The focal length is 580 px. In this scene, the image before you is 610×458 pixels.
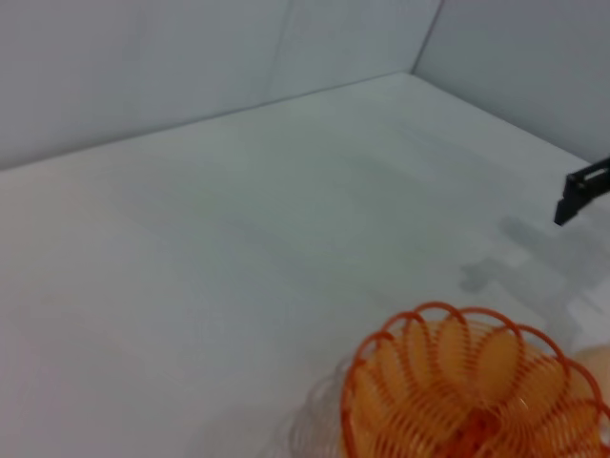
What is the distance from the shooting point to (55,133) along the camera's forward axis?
1.392 feet

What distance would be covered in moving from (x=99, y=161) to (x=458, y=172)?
38.0 cm

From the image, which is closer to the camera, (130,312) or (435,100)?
(130,312)

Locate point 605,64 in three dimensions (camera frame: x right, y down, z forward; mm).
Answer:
(390, -213, 744)

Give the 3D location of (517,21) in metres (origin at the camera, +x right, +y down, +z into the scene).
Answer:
(0.291, -0.281, 0.783)

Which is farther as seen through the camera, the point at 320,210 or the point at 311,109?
the point at 311,109

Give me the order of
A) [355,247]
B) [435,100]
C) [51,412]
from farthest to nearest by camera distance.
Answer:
[435,100], [355,247], [51,412]

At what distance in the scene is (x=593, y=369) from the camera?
1.182 ft

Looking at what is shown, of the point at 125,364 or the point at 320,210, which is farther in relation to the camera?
the point at 320,210

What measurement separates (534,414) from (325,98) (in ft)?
1.48

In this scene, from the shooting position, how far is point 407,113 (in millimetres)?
739

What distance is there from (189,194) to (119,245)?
86mm

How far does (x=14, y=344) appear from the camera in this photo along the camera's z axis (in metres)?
0.30

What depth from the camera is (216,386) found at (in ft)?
1.02

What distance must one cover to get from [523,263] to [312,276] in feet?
0.71

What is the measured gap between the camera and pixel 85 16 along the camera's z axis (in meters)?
0.39

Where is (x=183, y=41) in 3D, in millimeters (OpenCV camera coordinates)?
(-93, -154, 472)

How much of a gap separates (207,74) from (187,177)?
11.1 cm

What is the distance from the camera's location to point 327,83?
70.3cm

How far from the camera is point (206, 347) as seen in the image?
332mm

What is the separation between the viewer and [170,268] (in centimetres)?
37.6

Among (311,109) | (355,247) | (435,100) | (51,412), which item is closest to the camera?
(51,412)

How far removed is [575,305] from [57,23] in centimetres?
44.5
